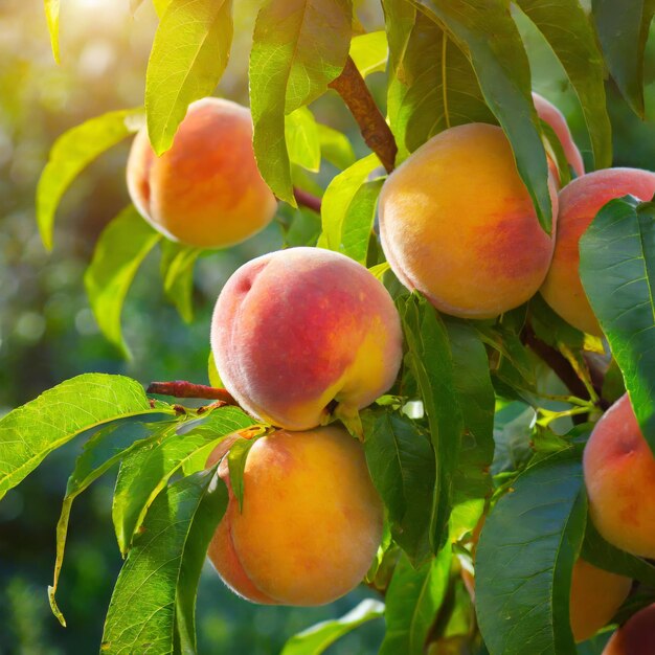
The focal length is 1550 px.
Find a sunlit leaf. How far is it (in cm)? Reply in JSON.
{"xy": [626, 295], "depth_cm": 54.9}
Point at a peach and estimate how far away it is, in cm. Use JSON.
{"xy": [465, 224], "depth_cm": 60.6}
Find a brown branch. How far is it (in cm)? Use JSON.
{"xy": [366, 114], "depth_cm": 65.8}
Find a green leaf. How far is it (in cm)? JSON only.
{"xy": [434, 402], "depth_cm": 57.8}
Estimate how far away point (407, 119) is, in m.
0.658
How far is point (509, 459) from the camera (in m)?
0.704
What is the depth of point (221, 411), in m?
0.628
